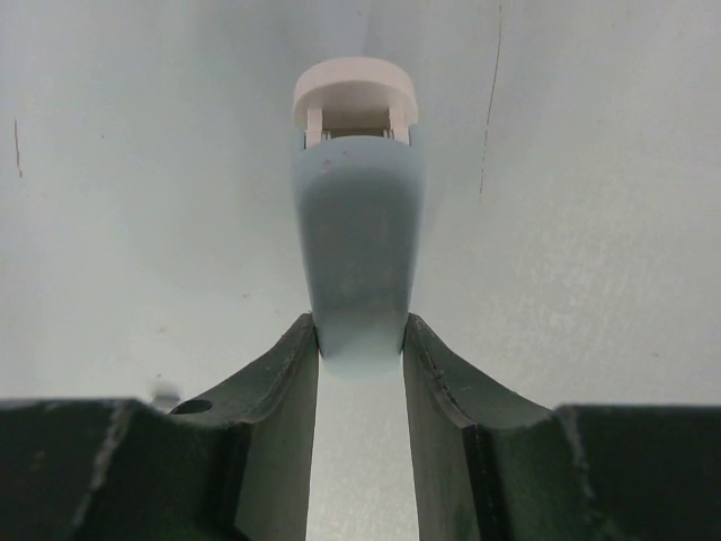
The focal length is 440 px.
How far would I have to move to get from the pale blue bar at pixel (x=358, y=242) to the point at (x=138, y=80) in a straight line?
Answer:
138 millimetres
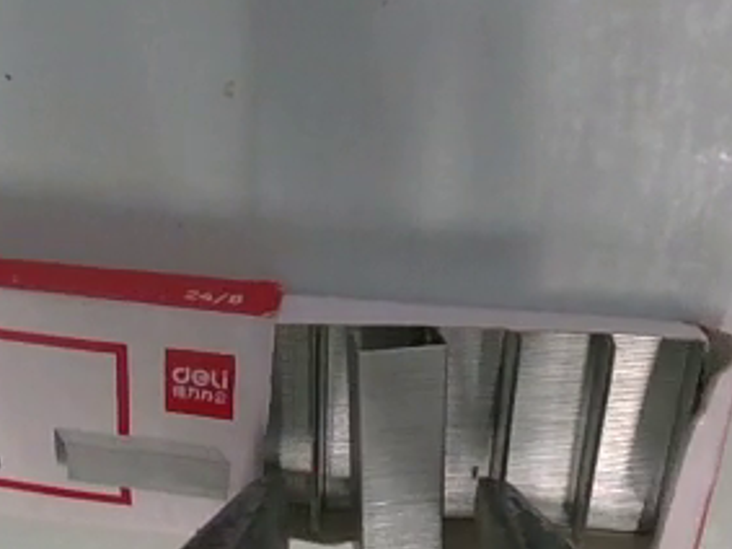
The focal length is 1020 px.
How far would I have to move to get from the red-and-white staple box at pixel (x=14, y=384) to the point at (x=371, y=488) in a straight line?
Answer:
53 millimetres
